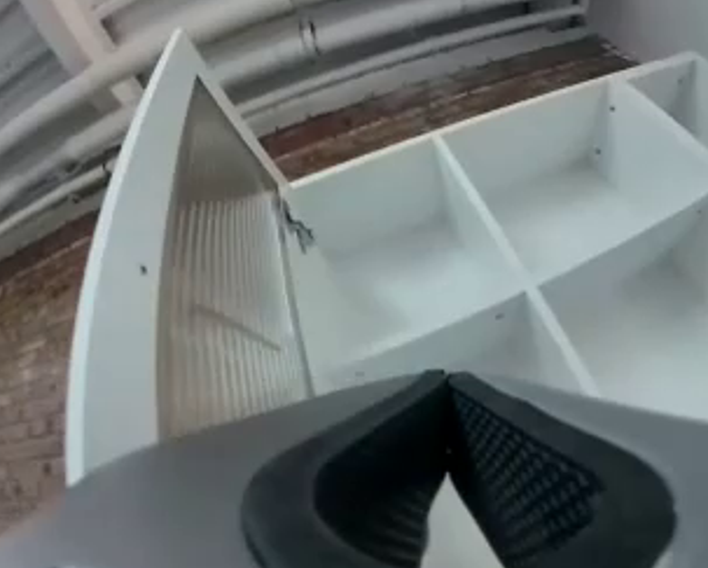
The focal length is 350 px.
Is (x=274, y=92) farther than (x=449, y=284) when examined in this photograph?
Yes

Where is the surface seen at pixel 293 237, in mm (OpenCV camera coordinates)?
(-92, -68, 535)

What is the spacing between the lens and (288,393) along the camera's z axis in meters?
0.343

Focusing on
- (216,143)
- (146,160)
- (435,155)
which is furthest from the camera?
(435,155)

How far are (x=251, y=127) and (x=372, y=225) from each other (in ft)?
2.497

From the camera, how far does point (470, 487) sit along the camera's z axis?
0.350 ft

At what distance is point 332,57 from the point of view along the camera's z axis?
103.1 centimetres

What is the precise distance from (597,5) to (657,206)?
111.9cm

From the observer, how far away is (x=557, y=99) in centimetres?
52.5

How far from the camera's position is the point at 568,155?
0.671m

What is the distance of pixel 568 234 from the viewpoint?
64.5 cm

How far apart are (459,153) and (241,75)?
745 millimetres

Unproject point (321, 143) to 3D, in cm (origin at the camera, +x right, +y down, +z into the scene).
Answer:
(-11.9, -44.6, 109.5)

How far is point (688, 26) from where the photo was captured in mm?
600

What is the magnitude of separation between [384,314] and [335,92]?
887 mm

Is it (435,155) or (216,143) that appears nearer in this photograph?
(216,143)

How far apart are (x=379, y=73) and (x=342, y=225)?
0.842 m

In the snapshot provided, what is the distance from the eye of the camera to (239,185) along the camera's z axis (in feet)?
1.351

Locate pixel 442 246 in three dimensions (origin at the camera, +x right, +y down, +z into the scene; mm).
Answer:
(183, -76, 718)

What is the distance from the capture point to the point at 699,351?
0.464m

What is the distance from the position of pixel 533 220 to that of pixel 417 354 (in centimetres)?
44.3

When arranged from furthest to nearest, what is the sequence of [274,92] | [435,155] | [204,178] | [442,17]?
[274,92]
[442,17]
[435,155]
[204,178]

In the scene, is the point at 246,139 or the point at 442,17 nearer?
the point at 246,139
